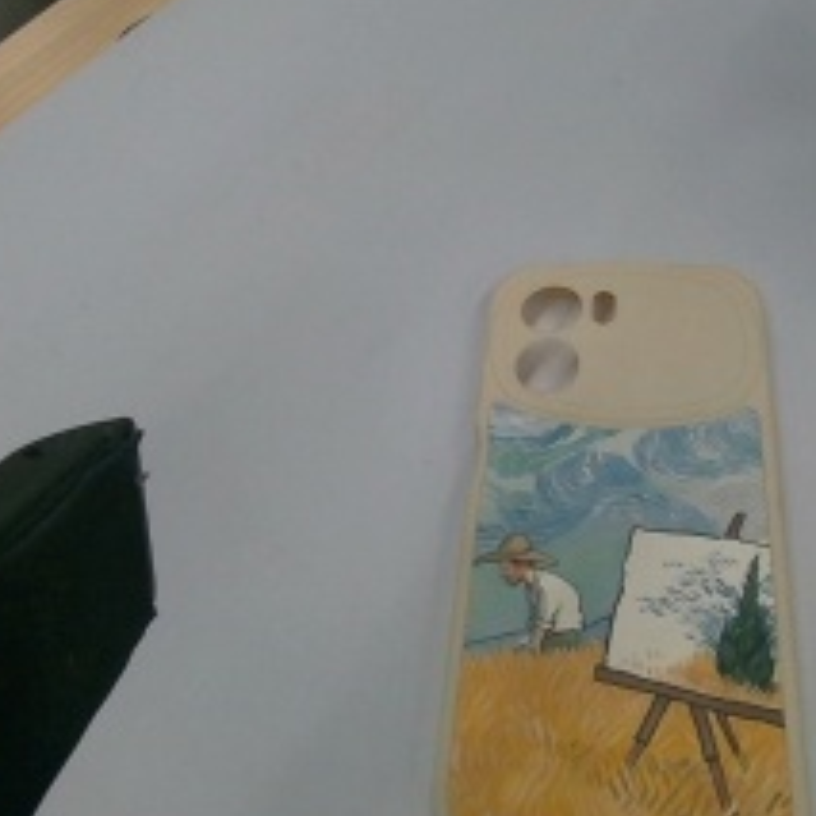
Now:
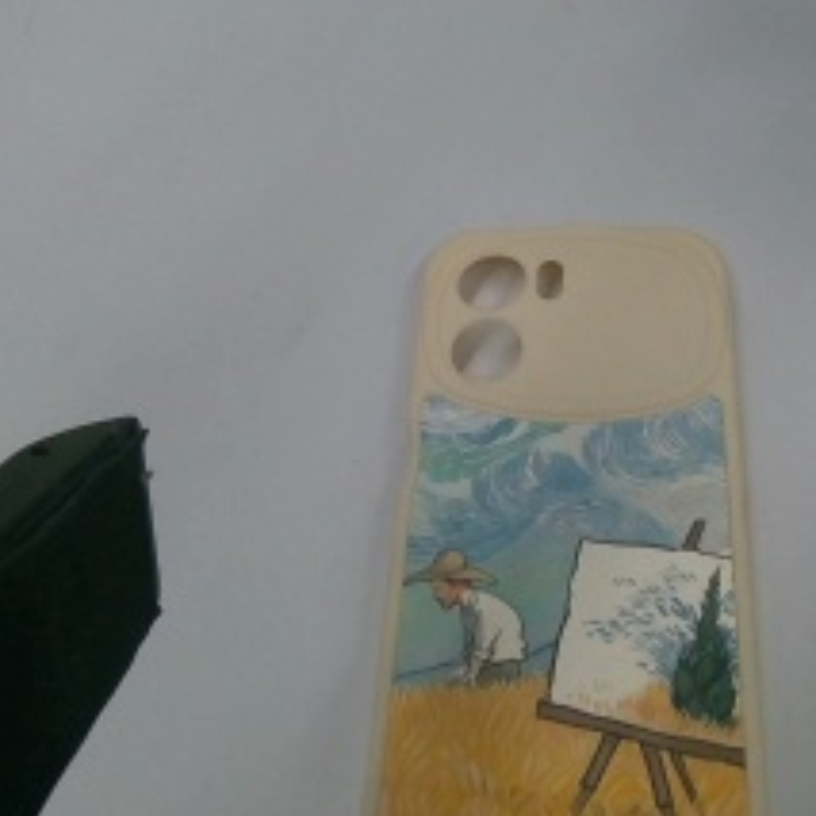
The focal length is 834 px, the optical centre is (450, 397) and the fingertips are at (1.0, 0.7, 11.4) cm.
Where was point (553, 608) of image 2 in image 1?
[609, 586]
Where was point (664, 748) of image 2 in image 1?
[711, 709]
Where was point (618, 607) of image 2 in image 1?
[667, 586]
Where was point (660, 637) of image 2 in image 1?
[706, 613]
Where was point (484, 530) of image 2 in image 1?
[546, 518]
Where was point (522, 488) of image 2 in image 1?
[580, 483]
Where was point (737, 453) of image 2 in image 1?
[773, 457]
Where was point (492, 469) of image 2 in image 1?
[552, 466]
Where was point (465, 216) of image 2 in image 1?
[525, 255]
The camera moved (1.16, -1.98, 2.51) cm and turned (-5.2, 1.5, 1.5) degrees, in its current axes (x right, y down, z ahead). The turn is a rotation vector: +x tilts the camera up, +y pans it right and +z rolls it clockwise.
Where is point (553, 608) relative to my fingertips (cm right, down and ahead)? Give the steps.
Match in image 1: (609, 586)
Lens distortion: small
Without the rotation = (609, 586) rotated by (5.2, -1.5, -1.5) degrees = (588, 503)
Disparity in y = 503 − 608 = -105 px
Pixels from centre = 503 − 397 = 106 px
Depth = (focal length × move down − pixels from centre × move ahead) / disparity = (834 × (-1.98) − 106 × 2.51) / (-105) = (-1651.32 − 266.06) / (-105) = -1917.38 / (-105) = 18.3 cm
Right of the camera = (x − centre x) × depth / focal length = (553 − 450) × 18.3 / 834 = 2.3 cm
Down from the camera = (y − centre y) × depth / focal length = (608 − 397) × 18.3 / 834 = 4.6 cm
Offset = (right, down, depth) − fingertips = (2.3, 4.6, 18.3) − (1.0, 0.7, 11.4) = (1.3, 3.9, 6.9) cm
Between the fingers? no
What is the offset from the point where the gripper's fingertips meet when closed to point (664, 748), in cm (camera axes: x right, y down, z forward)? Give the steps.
Match in image 1: (711, 709)
Lens distortion: small
Without the rotation = (711, 709) rotated by (5.2, -1.5, -1.5) degrees = (687, 617)
Disparity in y = 617 − 748 = -131 px
Pixels from centre = 617 − 397 = 220 px
Depth = (focal length × move down − pixels from centre × move ahead) / disparity = (834 × (-1.98) − 220 × 2.51) / (-131) = (-1651.32 − 552.2) / (-131) = -2203.52 / (-131) = 16.8 cm
Right of the camera = (x − centre x) × depth / focal length = (664 − 450) × 16.8 / 834 = 4.3 cm
Down from the camera = (y − centre y) × depth / focal length = (748 − 397) × 16.8 / 834 = 7.1 cm
Offset = (right, down, depth) − fingertips = (4.3, 7.1, 16.8) − (1.0, 0.7, 11.4) = (3.3, 6.4, 5.4) cm
Between the fingers? no
